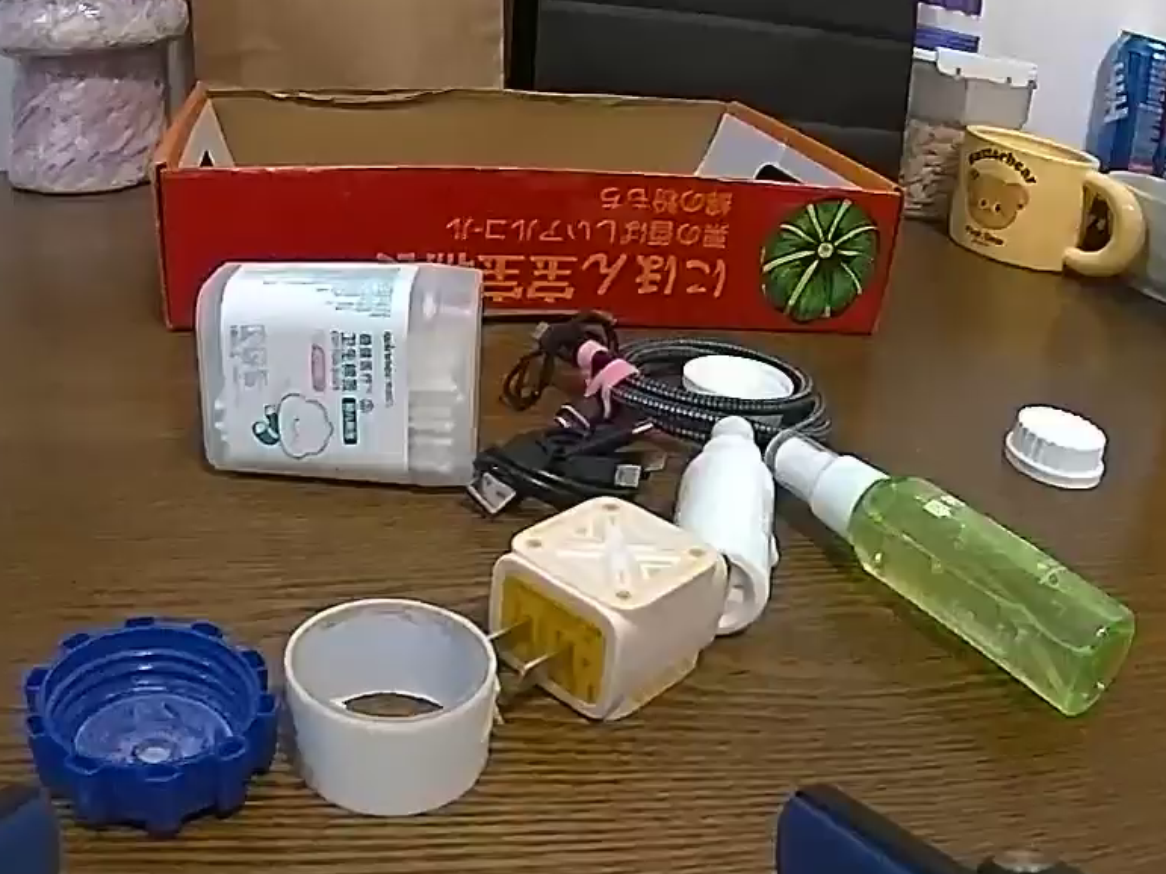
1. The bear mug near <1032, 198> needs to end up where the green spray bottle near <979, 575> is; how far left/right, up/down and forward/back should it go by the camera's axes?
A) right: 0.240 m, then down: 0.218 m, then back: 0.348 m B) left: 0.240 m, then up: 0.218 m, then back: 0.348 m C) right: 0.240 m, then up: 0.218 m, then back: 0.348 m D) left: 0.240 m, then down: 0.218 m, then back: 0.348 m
D
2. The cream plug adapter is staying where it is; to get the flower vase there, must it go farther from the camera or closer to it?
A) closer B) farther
A
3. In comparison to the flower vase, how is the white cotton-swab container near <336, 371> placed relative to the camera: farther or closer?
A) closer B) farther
A
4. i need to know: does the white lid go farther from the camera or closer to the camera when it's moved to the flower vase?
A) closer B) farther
B
